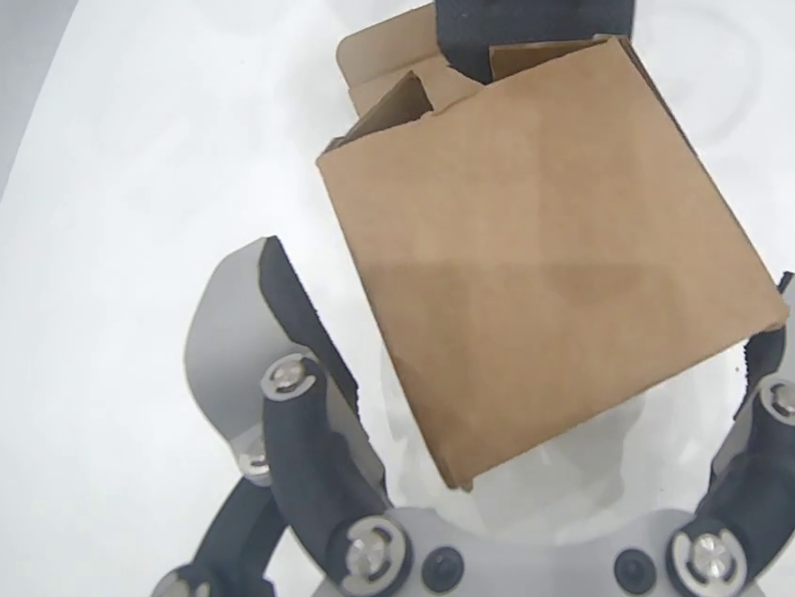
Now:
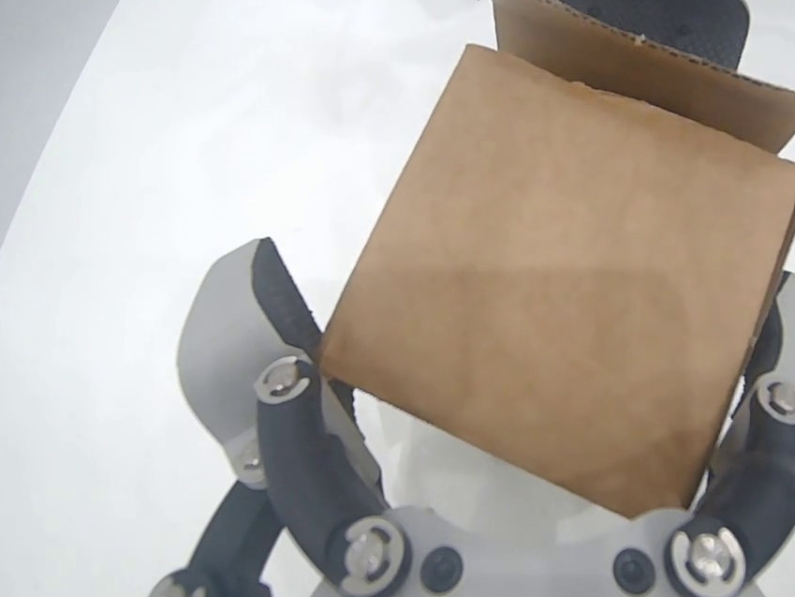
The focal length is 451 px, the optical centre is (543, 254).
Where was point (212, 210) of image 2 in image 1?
[140, 363]
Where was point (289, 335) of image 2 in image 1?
on the gripper
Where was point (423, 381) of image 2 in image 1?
moved
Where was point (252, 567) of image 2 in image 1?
on the gripper
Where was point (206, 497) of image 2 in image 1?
out of view
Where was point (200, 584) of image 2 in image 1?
on the gripper
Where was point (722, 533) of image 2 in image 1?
on the gripper
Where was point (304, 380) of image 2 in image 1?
on the gripper
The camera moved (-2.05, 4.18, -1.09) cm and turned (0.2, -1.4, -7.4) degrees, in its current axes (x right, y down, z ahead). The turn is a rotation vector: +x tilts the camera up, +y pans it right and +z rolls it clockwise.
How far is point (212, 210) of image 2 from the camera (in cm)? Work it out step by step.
In image 1: (140, 363)
Lens distortion: too large to triangulate
Estimated depth ≈ 18.5 cm
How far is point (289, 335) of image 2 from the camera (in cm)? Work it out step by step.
In image 1: it moves with the camera, so can't triangulate
Estimated depth ≈ 8.8 cm
